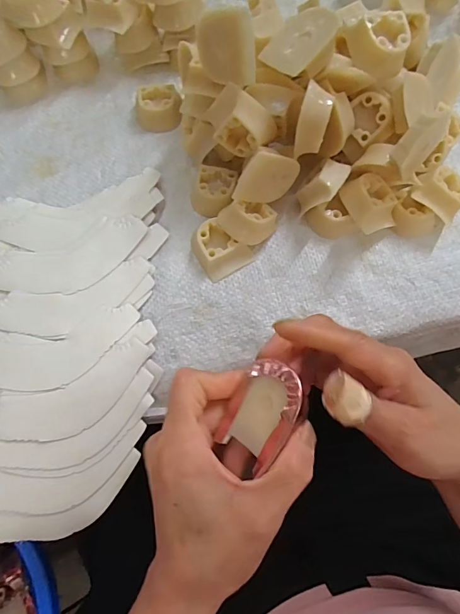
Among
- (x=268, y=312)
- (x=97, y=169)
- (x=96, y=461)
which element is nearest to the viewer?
(x=96, y=461)

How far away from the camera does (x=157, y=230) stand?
29.8 cm

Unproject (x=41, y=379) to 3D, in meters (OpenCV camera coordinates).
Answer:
(-0.127, 0.048, 0.261)

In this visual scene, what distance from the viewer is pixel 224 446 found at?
212 mm

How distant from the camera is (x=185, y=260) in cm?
29.8

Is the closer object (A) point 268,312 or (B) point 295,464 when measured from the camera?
(B) point 295,464

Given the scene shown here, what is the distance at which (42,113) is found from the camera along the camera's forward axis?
335 mm

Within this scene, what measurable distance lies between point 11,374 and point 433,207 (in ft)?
1.051

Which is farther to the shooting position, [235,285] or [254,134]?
[235,285]

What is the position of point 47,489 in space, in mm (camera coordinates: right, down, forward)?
(-118, 118, 251)

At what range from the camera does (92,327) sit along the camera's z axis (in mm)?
271

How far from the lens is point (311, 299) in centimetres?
29.0

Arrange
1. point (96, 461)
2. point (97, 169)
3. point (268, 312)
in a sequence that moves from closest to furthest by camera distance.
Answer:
point (96, 461) < point (268, 312) < point (97, 169)

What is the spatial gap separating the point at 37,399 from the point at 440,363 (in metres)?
0.992

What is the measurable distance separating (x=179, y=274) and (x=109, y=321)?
2.43 inches

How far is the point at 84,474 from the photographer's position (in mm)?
252

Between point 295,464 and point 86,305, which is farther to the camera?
point 86,305

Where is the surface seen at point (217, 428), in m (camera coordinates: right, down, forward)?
(-0.007, 0.067, 0.213)

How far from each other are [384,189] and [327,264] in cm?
7.0

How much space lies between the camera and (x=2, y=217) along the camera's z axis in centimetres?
30.5

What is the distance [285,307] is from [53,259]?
175 mm

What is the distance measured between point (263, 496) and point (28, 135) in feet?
1.088

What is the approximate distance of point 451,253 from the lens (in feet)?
0.987
